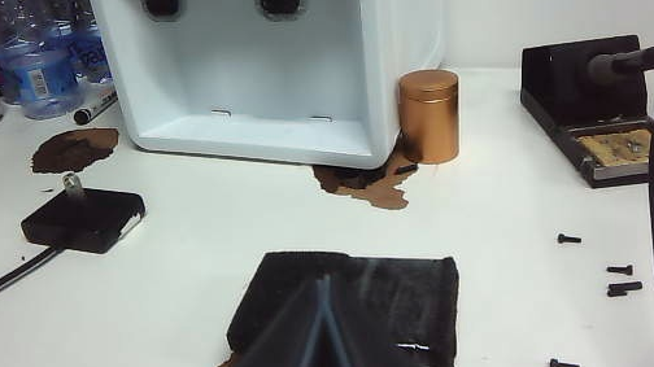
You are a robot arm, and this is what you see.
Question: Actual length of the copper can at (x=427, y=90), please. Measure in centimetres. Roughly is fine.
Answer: 7 cm

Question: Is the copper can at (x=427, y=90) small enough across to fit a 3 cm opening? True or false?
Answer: false

